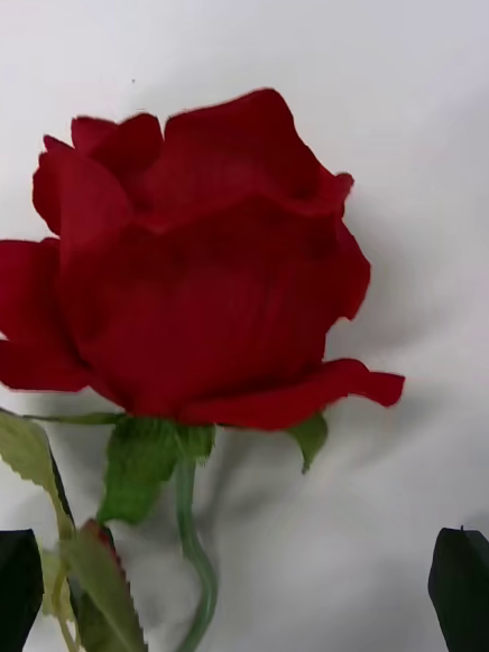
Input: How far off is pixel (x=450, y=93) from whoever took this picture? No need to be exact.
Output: 13cm.
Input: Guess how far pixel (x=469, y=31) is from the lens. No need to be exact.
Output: 13cm.
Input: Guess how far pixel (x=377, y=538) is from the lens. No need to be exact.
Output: 12cm.
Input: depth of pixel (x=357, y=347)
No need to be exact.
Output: 13cm.
